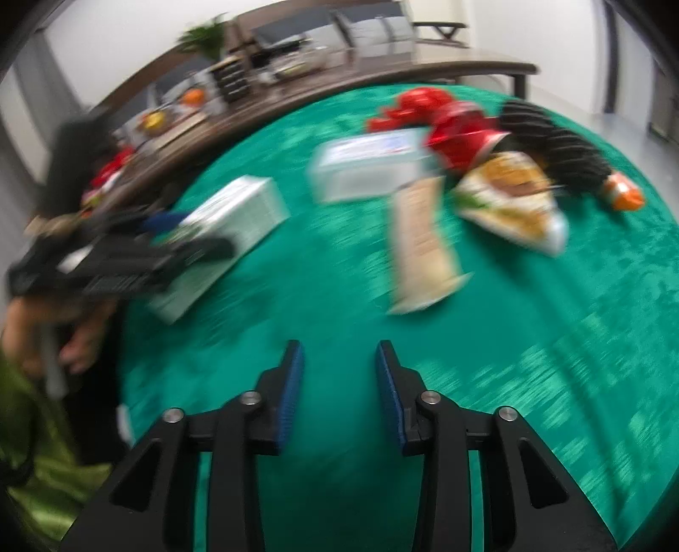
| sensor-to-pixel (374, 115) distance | 30.1 cm |
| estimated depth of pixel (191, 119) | 49.3 cm |
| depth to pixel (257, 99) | 46.7 cm |
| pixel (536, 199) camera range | 10.4 cm |
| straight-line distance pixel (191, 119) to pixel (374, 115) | 49.2 cm |
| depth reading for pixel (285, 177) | 25.1 cm |
